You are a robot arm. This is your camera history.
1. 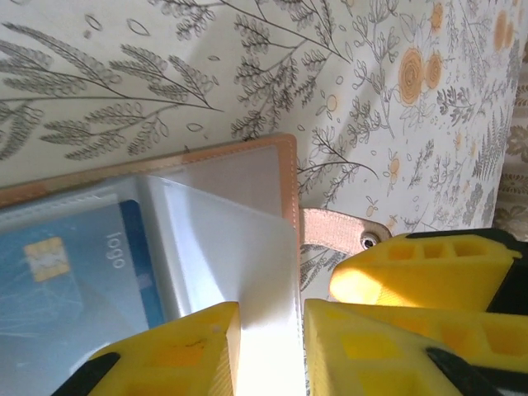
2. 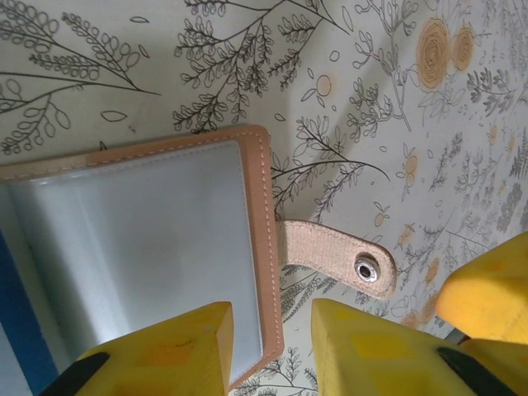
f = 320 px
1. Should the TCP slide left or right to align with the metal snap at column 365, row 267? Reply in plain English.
Hmm, right.
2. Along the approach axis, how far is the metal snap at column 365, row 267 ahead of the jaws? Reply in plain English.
Around 26 millimeters forward.
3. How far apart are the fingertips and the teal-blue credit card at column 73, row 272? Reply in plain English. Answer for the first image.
It's 59 millimeters.
